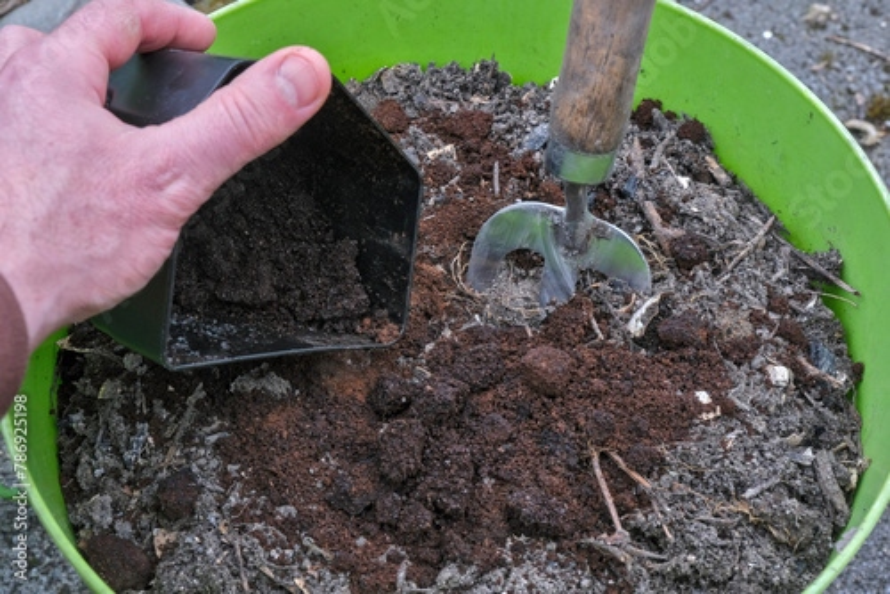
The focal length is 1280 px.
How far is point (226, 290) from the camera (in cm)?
48.6
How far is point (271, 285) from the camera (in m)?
0.495
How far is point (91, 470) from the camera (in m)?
0.486
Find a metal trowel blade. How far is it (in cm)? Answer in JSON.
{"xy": [550, 248], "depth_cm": 53.0}
